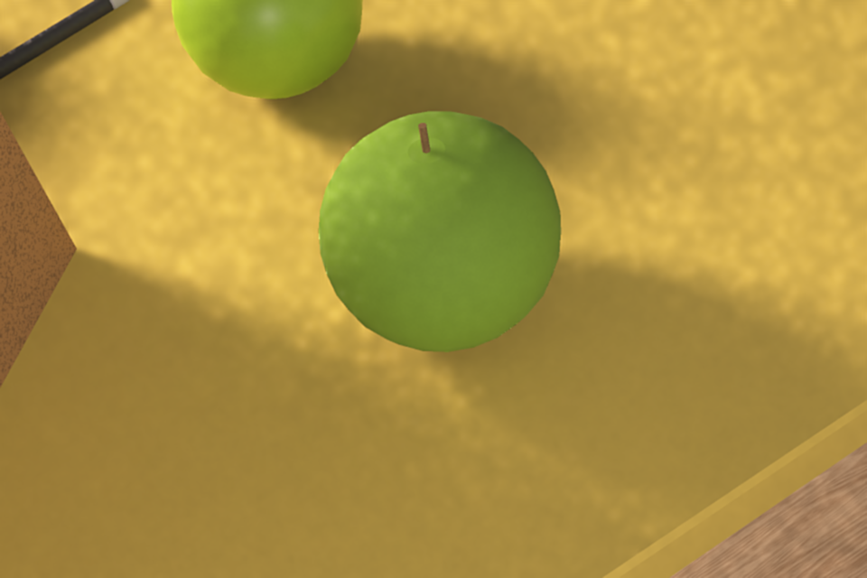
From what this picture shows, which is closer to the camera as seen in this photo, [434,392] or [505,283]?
[505,283]

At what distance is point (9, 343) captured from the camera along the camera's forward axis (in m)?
0.39

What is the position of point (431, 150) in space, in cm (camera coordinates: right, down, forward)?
(-0.1, -4.2, 32.9)

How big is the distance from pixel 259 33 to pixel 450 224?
0.15 m

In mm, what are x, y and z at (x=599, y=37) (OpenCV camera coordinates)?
(72, -109, 469)

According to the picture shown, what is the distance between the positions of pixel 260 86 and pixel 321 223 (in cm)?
11.5

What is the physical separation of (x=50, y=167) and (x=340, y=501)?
213mm

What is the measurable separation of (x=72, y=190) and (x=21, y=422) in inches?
4.46

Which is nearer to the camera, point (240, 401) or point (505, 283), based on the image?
point (505, 283)

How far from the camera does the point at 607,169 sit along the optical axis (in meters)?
0.42

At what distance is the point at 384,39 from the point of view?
0.49 m

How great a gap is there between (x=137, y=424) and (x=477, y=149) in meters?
0.15

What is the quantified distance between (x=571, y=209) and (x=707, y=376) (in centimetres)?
8.8

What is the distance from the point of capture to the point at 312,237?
1.357ft

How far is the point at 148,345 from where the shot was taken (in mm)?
389

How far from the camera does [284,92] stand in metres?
0.44

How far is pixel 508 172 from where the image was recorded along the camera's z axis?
1.080 ft

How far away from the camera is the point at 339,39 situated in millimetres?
435

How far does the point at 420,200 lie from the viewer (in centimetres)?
32.1

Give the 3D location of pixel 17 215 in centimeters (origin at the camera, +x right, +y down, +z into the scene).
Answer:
(-14.8, -2.6, 38.5)
